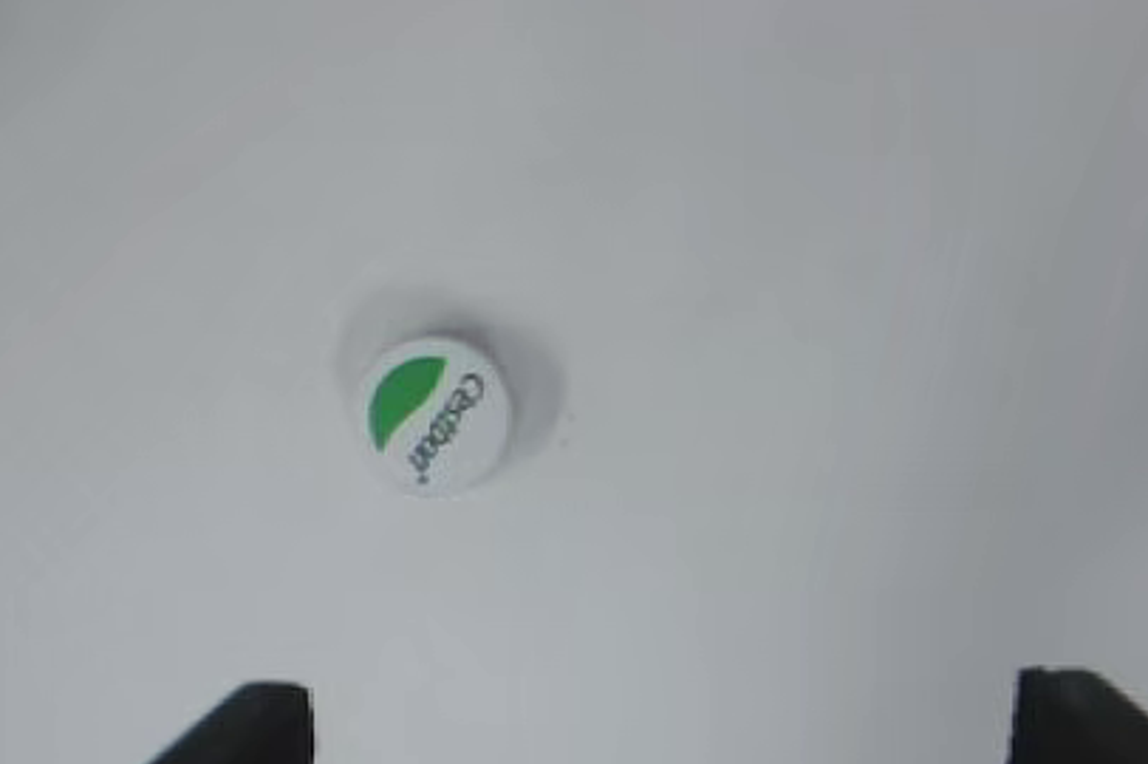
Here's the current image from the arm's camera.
Could you tell me whether the white cap would fit into a gap 0.045 m wide? yes
How far away does the white cap sit from the point where this was shot, in meters? 0.261
